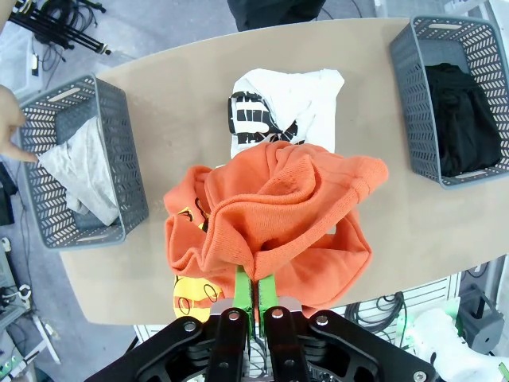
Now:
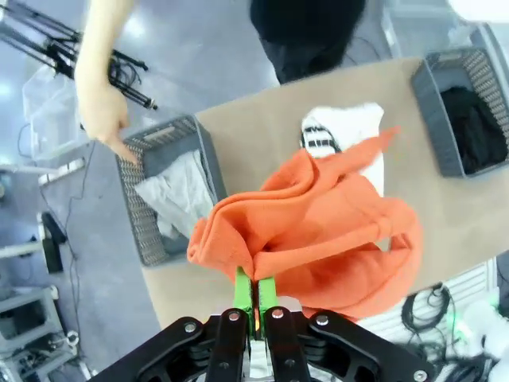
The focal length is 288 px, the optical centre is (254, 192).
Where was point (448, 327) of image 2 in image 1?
[397, 331]
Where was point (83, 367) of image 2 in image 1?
[37, 320]
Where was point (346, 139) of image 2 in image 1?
[287, 113]
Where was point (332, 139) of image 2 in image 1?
[267, 111]
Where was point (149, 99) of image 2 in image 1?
[101, 44]
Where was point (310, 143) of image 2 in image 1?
[239, 114]
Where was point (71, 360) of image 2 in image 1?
[25, 314]
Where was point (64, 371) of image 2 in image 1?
[20, 324]
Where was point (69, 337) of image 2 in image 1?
[21, 291]
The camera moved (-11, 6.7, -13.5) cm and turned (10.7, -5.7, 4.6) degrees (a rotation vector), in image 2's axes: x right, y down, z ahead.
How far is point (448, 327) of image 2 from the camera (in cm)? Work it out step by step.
Match in image 1: (397, 331)
Lens distortion: too large to triangulate
Estimated depth ≈ 74.8 cm
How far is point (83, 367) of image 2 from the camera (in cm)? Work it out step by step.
Match in image 1: (37, 320)
Lens distortion: too large to triangulate
Estimated depth ≈ 176.1 cm
